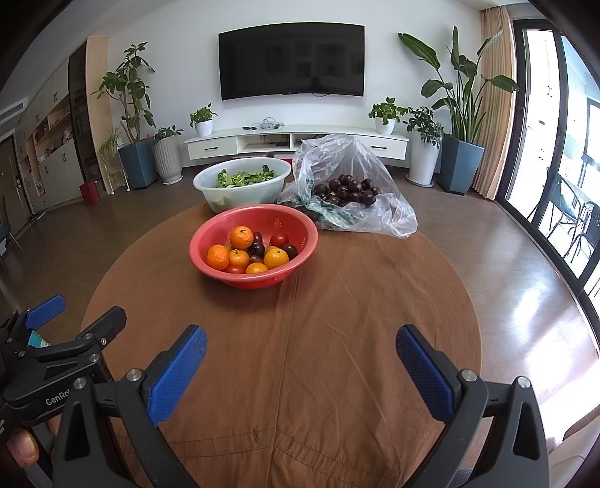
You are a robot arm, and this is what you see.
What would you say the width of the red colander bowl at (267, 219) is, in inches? 7in
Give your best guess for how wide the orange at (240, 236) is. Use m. 0.04m
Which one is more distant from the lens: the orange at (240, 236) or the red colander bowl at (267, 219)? The red colander bowl
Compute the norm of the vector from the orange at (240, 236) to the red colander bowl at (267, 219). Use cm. 8cm
